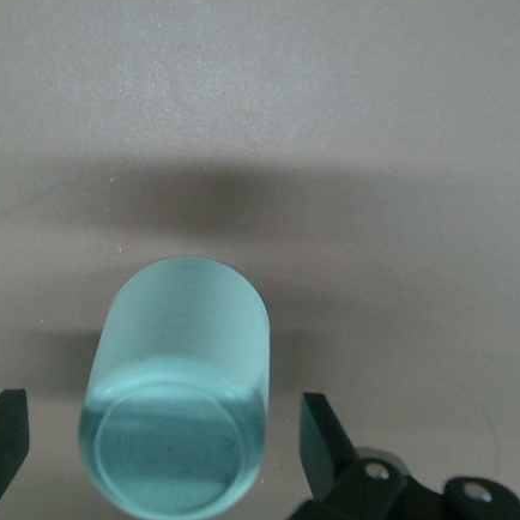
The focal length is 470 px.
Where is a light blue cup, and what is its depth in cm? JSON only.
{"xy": [174, 412], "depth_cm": 13.3}
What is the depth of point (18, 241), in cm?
20.9
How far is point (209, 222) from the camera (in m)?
0.205
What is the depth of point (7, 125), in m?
0.198
